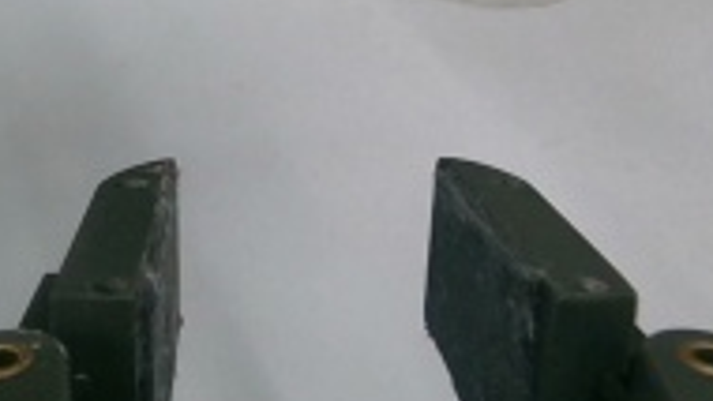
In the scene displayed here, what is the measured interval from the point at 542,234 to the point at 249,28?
229mm

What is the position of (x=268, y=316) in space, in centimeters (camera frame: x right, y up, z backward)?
(-2.5, -3.2, -22.4)

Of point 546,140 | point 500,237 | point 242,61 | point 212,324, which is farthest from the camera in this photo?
point 242,61

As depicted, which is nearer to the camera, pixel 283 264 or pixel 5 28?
pixel 283 264

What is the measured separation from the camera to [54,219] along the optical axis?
0.26 m

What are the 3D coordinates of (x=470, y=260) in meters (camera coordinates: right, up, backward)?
(0.012, -0.007, -0.094)

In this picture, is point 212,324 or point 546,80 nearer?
point 212,324

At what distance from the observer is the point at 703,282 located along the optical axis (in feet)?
0.71

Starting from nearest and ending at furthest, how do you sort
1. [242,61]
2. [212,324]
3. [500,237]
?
1. [500,237]
2. [212,324]
3. [242,61]

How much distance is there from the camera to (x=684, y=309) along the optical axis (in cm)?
21.2

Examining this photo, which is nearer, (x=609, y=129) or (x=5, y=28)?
(x=609, y=129)

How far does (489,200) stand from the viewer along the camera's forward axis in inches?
3.83

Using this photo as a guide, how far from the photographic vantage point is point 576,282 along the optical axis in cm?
7.9

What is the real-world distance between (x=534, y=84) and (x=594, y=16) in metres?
0.04

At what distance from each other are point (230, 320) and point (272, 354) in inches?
0.65

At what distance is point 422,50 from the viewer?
0.919 feet

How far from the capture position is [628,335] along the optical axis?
0.08 m

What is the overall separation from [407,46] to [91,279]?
219mm

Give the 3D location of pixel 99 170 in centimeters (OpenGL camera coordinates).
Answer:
(-8.6, 1.0, -26.5)

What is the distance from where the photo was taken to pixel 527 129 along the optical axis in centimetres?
25.5

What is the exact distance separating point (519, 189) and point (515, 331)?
0.03 metres

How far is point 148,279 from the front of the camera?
79mm

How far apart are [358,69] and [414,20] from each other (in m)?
0.03
